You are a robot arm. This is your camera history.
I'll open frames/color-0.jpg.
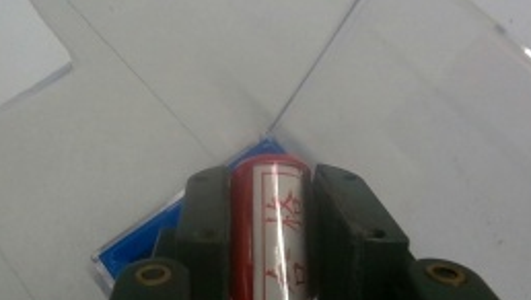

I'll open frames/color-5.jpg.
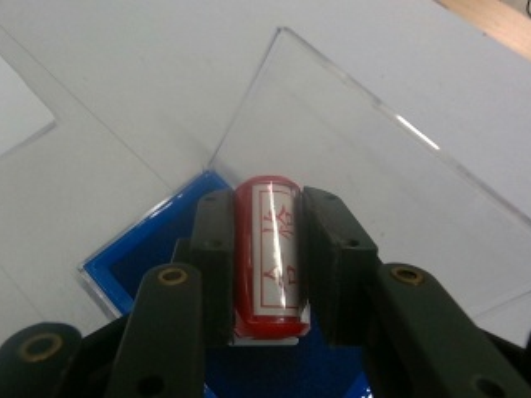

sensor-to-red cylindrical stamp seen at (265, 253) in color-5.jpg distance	3 in
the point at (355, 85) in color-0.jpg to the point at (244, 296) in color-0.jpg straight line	6 in
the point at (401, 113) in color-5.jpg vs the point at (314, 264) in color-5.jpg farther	the point at (401, 113) in color-5.jpg
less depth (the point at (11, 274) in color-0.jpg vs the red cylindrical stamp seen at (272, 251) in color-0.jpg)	the red cylindrical stamp seen at (272, 251) in color-0.jpg
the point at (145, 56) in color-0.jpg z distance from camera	8 in
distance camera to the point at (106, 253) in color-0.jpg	6 in
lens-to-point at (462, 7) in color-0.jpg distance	10 in
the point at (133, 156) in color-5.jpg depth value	8 in
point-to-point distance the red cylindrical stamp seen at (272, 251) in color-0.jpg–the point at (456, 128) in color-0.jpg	7 in
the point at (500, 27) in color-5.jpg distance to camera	14 in
